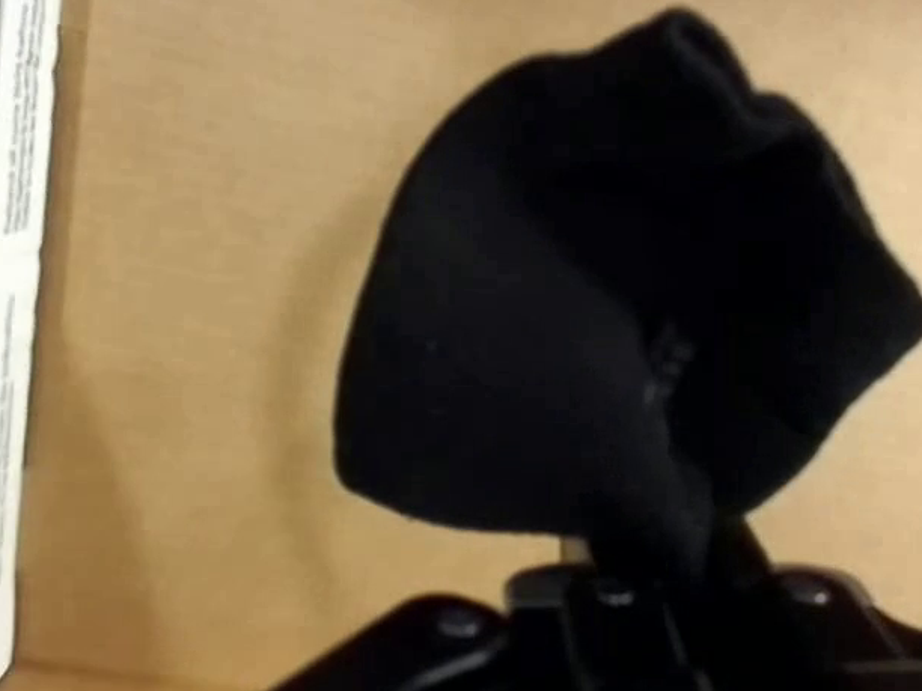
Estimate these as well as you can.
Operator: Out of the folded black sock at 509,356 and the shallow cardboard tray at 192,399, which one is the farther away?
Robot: Farther: the shallow cardboard tray
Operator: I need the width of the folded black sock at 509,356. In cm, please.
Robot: roughly 7.0cm
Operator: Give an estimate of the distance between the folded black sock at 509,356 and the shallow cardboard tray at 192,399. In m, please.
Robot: The distance is about 0.266m.
